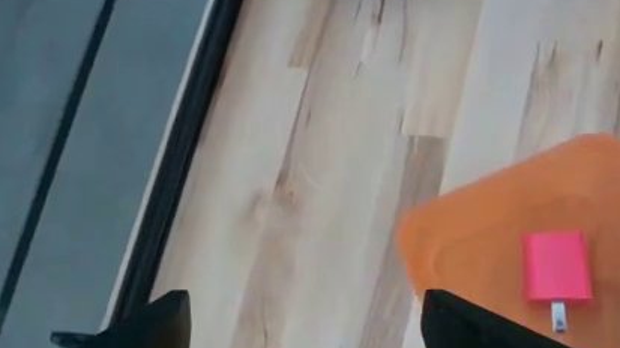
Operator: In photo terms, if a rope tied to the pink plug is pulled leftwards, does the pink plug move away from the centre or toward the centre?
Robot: Toward the centre
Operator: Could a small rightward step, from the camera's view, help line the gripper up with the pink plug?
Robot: Yes
